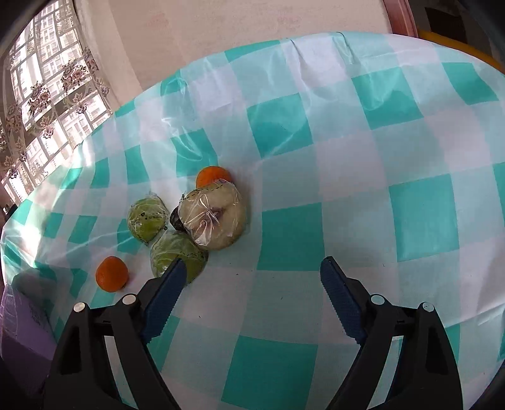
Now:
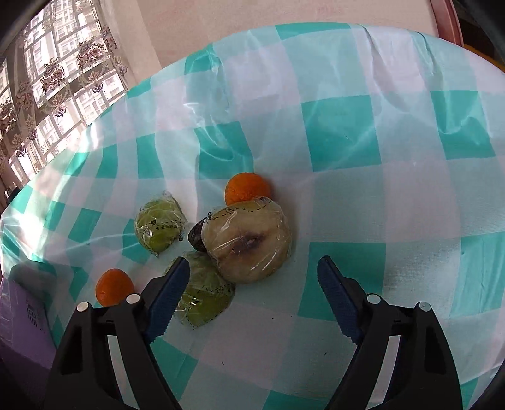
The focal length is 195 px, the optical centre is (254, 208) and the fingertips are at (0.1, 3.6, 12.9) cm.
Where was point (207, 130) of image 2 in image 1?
[181, 138]
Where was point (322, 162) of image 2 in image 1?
[267, 151]
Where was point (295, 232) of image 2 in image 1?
[250, 205]
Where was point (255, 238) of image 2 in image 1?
[218, 210]
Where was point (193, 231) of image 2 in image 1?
[173, 213]
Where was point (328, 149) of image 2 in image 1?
[270, 139]
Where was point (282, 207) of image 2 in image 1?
[236, 185]
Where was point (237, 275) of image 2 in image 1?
[207, 242]
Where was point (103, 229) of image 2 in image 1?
[99, 229]
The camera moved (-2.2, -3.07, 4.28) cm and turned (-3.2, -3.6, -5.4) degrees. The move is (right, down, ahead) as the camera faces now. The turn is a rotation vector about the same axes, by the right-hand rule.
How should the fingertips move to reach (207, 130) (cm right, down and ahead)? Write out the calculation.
In image 1: (181, 138)
Lens distortion: too large to triangulate
Depth by eye ≈ 17.3 cm
Right of the camera ≈ -4.4 cm
Down from the camera ≈ -7.5 cm
From the fingertips = (right, down, depth) − fingertips = (-4.4, -7.5, 17.3) − (0.1, 3.6, 12.9) = (-4.5, -11.1, 4.4) cm
If I closed now, would that point be between the fingertips? no
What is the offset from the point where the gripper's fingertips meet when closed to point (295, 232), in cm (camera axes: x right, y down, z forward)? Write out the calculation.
In image 1: (250, 205)
Lens distortion: small
Without the rotation = (250, 205) rotated by (3.2, 3.6, 5.4) degrees = (263, 194)
Disparity in y = 194 − 232 = -38 px
Pixels from centre = 194 − 208 = -14 px
Depth = (focal length × move down − pixels from centre × move ahead) / disparity = (195 × (-3.07) − (-14) × 4.28) / (-38) = (-598.65 − (-59.92)) / (-38) = -538.73 / (-38) = 14.2 cm
Right of the camera = (x − centre x) × depth / focal length = (295 − 254) × 14.2 / 195 = 3.0 cm
Down from the camera = (y − centre y) × depth / focal length = (232 − 208) × 14.2 / 195 = 1.7 cm
From the fingertips = (right, down, depth) − fingertips = (3.0, 1.7, 14.2) − (0.1, 3.6, 12.9) = (2.9, -1.9, 1.3) cm
If I closed now, would that point be between the fingertips? no
